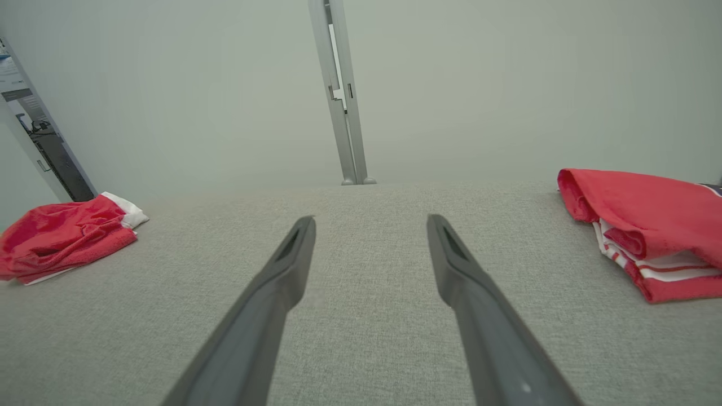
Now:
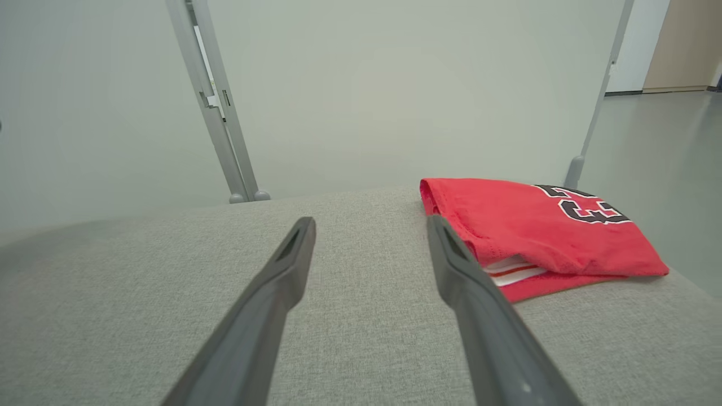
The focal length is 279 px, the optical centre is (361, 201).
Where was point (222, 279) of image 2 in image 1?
[371, 243]
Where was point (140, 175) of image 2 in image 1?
[273, 157]
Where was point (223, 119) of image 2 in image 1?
[345, 111]
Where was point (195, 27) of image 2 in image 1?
[330, 25]
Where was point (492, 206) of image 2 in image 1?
[652, 201]
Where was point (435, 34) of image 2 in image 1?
[570, 18]
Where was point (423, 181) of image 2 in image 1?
[563, 171]
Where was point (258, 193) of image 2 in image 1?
[367, 179]
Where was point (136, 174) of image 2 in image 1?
[270, 157]
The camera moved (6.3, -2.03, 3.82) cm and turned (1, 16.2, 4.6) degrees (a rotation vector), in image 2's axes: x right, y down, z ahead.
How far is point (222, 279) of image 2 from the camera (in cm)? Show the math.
Match in image 1: (371, 243)
Lens distortion: small
With the camera's turn undone = (371, 243) rotated by (-1, -16.2, -4.6) degrees = (294, 252)
Parallax in x = 294 - 222 = 72 px
Pixels from centre = 294 - 361 = -67 px
Depth = (focal length × move right - pixels from centre × move ahead) / parallax = (279 × 6.3 - (-67) × 3.82) / 72 = (1757.7 - (-255.94)) / 72 = 2013.64 / 72 = 28.0 cm
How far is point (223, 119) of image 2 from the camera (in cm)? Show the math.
Match in image 1: (345, 111)
Lens distortion: small
With the camera's turn undone = (345, 111) rotated by (-1, -16.2, -4.6) degrees = (255, 116)
Parallax in x = 255 - 223 = 32 px
Pixels from centre = 255 - 361 = -106 px
Depth = (focal length × move right - pixels from centre × move ahead) / parallax = (279 × 6.3 - (-106) × 3.82) / 32 = (1757.7 - (-404.92)) / 32 = 2162.62 / 32 = 67.6 cm
